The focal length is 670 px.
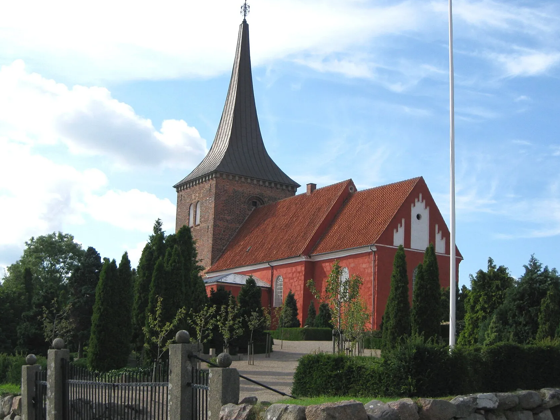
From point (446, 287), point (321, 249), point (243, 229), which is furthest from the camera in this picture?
point (243, 229)

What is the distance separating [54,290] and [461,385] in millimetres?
14878

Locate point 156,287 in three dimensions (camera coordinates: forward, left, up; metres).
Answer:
(16.97, 3.10, -1.95)

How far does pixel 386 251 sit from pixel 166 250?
12.9 meters

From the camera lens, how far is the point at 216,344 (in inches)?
795

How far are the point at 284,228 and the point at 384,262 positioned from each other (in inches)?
336

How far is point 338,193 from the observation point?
114ft

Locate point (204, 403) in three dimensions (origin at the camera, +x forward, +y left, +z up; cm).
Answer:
(769, 87, -221)

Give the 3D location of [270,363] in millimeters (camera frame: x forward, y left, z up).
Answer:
(18485, 261, -4216)

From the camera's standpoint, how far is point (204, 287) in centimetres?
2012

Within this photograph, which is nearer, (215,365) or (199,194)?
(215,365)

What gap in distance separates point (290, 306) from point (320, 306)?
3.02 meters

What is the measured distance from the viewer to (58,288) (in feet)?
77.7

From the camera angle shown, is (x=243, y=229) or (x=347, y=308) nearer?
(x=347, y=308)

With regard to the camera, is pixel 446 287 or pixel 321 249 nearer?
pixel 446 287

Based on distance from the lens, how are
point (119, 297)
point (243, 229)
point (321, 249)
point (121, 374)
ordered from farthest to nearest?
point (243, 229) > point (321, 249) > point (119, 297) > point (121, 374)

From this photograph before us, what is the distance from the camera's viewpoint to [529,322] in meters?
16.4

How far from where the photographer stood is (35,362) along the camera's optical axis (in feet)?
37.0

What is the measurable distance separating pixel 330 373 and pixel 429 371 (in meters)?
1.67

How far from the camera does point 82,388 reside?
9.90 m

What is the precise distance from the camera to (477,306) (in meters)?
18.9

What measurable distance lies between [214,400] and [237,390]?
27cm

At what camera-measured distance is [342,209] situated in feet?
112
